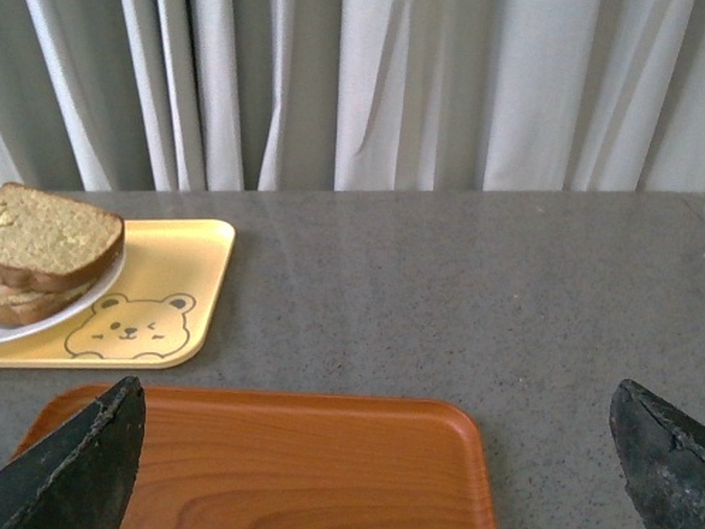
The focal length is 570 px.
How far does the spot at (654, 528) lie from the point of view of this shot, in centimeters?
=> 8.9 centimeters
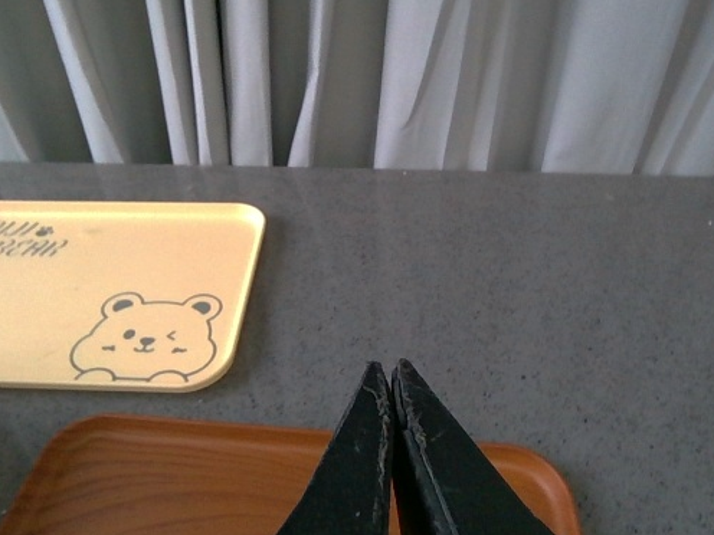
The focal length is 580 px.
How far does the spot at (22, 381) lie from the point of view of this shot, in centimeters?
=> 38.1 centimeters
